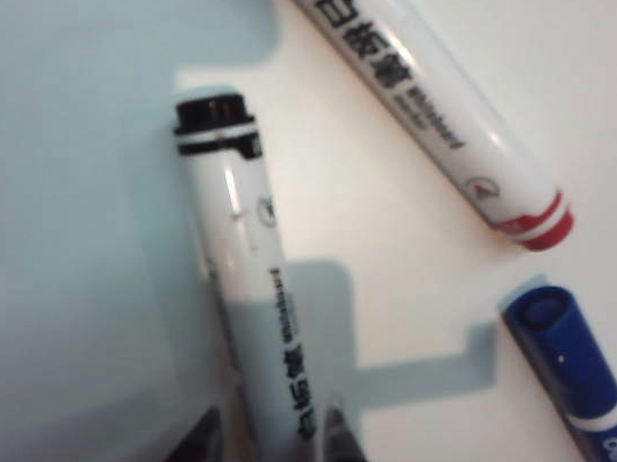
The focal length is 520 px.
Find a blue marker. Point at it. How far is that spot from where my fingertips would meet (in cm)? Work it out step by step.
Where the fingertips would meet: pixel (274, 429), depth ~ 9.5 cm
Blue marker: pixel (544, 320), depth ~ 11.8 cm
Forward = object depth - fingertip depth = 11.8 - 9.5 = 2.3 cm
Right of the fingertips ~ 5.9 cm
Down from the fingertips ~ -1.5 cm
Straight-line distance = sqrt(forward**2 + right**2 + down**2) = sqrt(2.3**2 + 5.9**2 + (-1.5)**2) = 6.5 cm
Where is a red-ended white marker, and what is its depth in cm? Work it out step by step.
Pixel: (352, 1)
Edges: (391, 110), (453, 58)
Size in the image = sqrt((453 - 391)**2 + (110 - 58)**2) = 81 px
Actual size ~ 1.5 cm
Distance from the camera = focal length * actual size / size in the image = 520 * 1.5 / 81 = 9.6 cm
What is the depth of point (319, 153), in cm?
10.9
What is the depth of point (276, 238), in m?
0.100
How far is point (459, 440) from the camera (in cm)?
13.2
